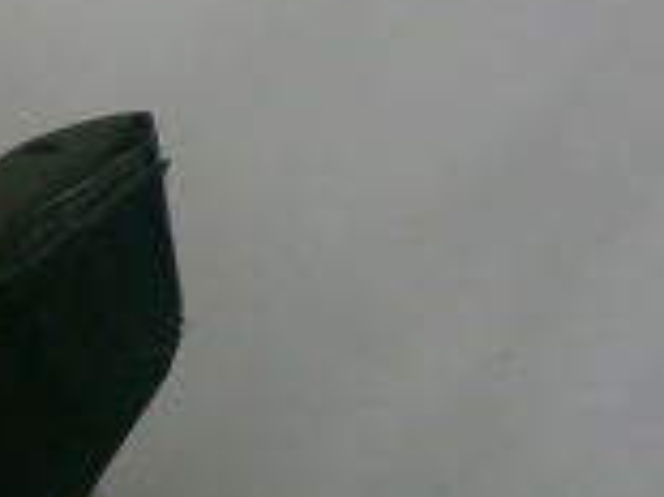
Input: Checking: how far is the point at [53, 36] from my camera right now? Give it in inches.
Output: 11.8 in
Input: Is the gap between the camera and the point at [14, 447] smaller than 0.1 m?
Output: Yes
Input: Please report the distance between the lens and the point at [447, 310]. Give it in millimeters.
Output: 243 mm
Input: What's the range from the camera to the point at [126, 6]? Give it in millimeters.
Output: 301 mm
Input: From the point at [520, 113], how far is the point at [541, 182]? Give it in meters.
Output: 0.023 m
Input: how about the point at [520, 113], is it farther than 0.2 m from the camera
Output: Yes
